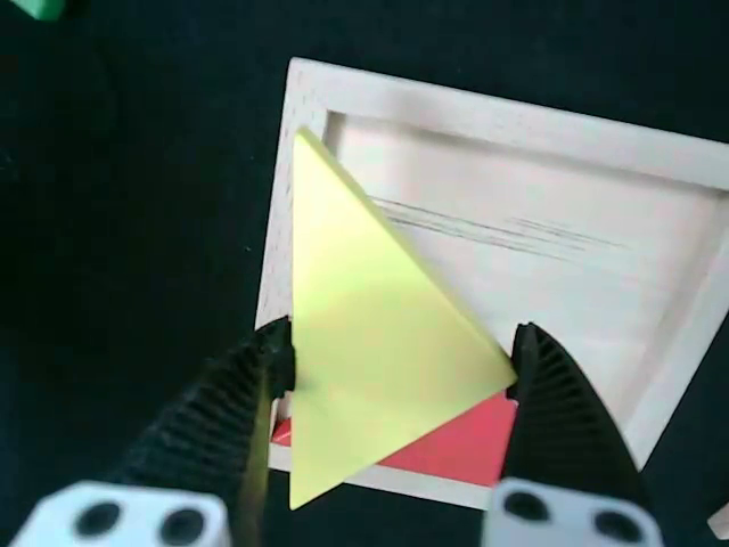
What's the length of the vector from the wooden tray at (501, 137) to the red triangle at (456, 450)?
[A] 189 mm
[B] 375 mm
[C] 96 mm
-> [C] 96 mm
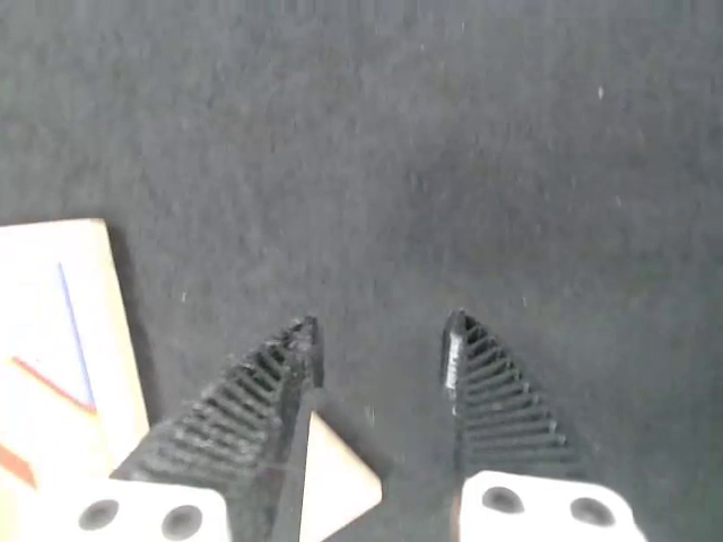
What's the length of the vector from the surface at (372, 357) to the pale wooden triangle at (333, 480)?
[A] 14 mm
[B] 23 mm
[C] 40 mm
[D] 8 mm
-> [C] 40 mm
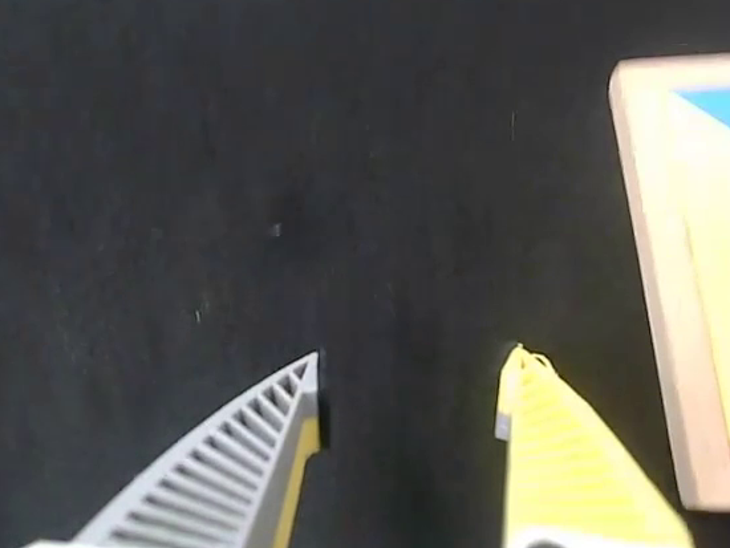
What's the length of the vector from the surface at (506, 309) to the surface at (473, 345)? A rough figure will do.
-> 13 mm.
